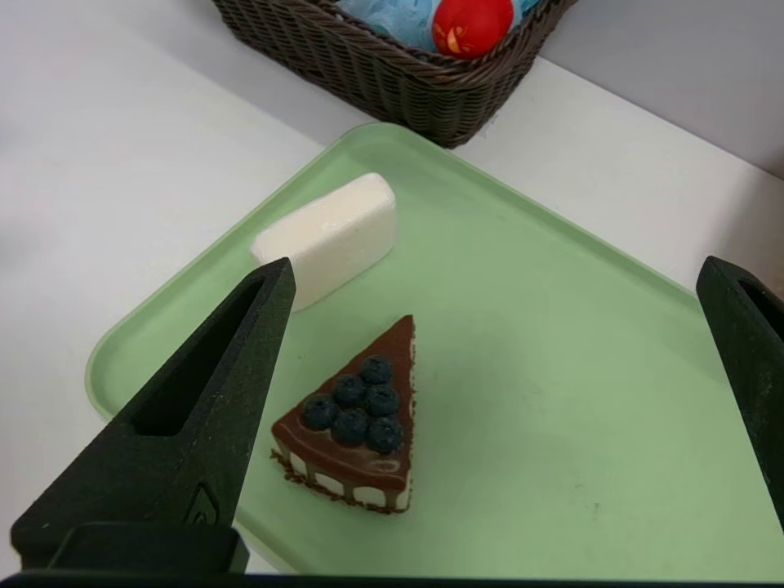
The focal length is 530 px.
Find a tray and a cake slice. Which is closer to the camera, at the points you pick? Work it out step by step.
Tray: pixel (587, 478), depth ≈ 28.8 cm
Cake slice: pixel (344, 431), depth ≈ 23.9 cm
Depths: 23.9 < 28.8
Answer: cake slice
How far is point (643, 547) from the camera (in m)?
0.273
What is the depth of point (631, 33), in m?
0.416
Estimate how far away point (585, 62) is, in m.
0.458
